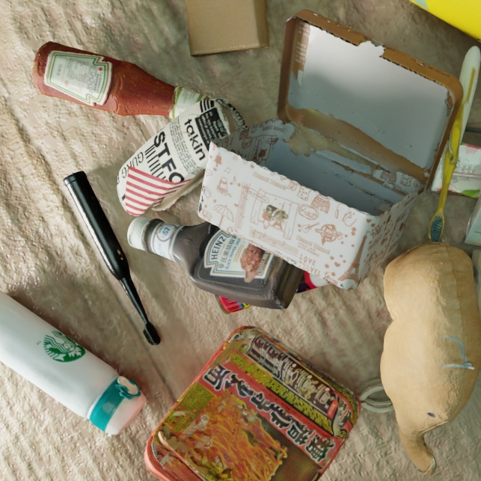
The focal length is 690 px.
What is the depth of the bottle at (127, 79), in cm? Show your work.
Edges: (36, 54), (202, 99)
Real size across the view: about 18.3 cm
Size in the image = sqrt((202 - 36)^2 + (99 - 54)^2) = 172 px
Distance from the camera = focal length * real size / size in the image = 690 * 18.3 / 172 = 73.4 cm
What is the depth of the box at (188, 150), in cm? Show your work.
Edges: (123, 209), (230, 103)
Real size across the view: about 15.7 cm
Size in the image = sqrt((230 - 123)^2 + (209 - 103)^2) = 151 px
Distance from the camera = focal length * real size / size in the image = 690 * 15.7 / 151 = 71.7 cm
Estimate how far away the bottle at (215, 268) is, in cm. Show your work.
Edges: (131, 221), (291, 299)
Real size across the view: about 18.3 cm
Size in the image = sqrt((291 - 131)^2 + (299 - 221)^2) = 178 px
Distance from the camera = focal length * real size / size in the image = 690 * 18.3 / 178 = 70.9 cm
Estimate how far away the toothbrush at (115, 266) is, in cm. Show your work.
Edges: (71, 173), (157, 344)
Real size across the view: about 21.6 cm
Size in the image = sqrt((157 - 71)^2 + (344 - 173)^2) = 191 px
Distance from the camera = focal length * real size / size in the image = 690 * 21.6 / 191 = 78.0 cm
